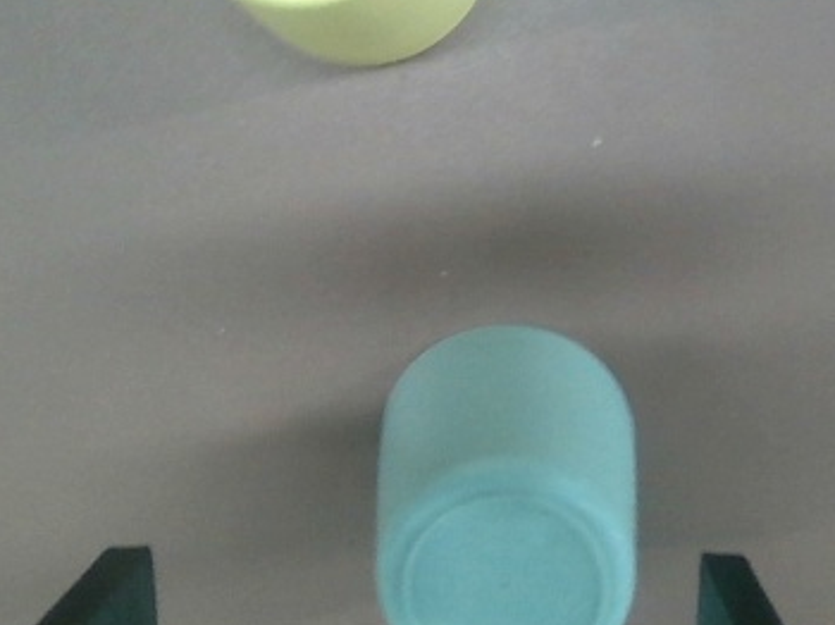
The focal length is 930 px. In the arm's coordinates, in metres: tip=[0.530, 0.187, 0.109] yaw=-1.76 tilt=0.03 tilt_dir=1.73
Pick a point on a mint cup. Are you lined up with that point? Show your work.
Mint cup: at (504, 535)
Spot straight below the gripper: (449, 502)
Offset right in the picture ≈ 0.012 m
Offset up in the picture ≈ -0.008 m
Picture right, in the arm's axes = (cos(yaw), sin(yaw)) = (cos(-1.76), sin(-1.76)) = (-0.188, -0.982)
Picture up, in the arm's axes = (-sin(yaw), cos(yaw)) = (0.982, -0.188)
Move = offset right × picture right + offset up × picture up = 0.012 × (-0.188, -0.982) + (-0.008) × (0.982, -0.188) = (-0.010, -0.010) m
New position = tip + move = (0.530, 0.187) + (-0.010, -0.010) = (0.520, 0.177) m
Distance to move = √((-0.010)² + (-0.010)²) = 0.014 m
Lined up (within 0.02 m)? 0.014 < 0.02, so yes
